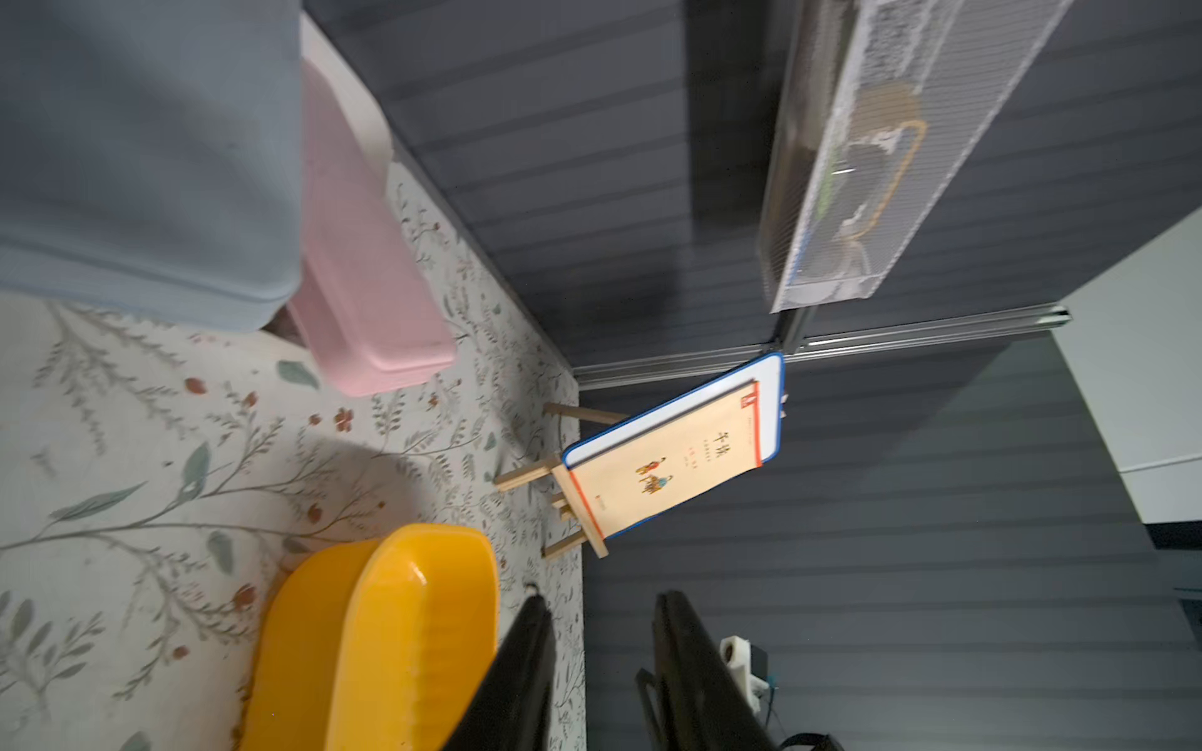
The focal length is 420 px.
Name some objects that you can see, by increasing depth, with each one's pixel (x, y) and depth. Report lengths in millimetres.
1. pink plastic container: [362, 306], 206 mm
2. clear plastic box: [884, 101], 271 mm
3. yellow plastic container: [387, 643], 302 mm
4. small whiteboard: [769, 369], 510 mm
5. wooden easel: [570, 504], 516 mm
6. book: [664, 466], 550 mm

